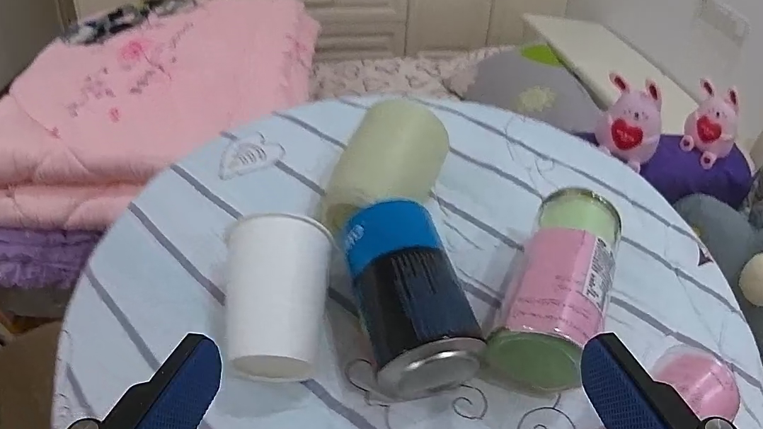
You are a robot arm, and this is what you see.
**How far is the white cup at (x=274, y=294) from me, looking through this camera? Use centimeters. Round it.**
~23 centimeters.

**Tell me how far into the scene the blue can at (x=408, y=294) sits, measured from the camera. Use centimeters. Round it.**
~23 centimeters.

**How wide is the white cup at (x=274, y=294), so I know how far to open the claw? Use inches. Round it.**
~2 inches.

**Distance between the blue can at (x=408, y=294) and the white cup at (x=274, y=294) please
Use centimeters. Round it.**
~7 centimeters.

